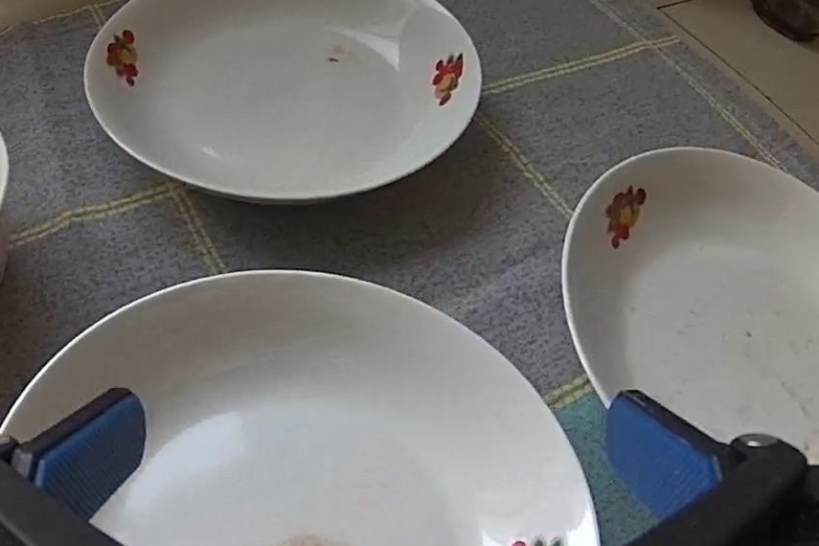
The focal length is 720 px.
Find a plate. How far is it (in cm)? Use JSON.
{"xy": [265, 78], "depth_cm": 34.9}
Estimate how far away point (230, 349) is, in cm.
23.4
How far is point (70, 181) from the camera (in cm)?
29.5
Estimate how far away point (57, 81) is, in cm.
33.9
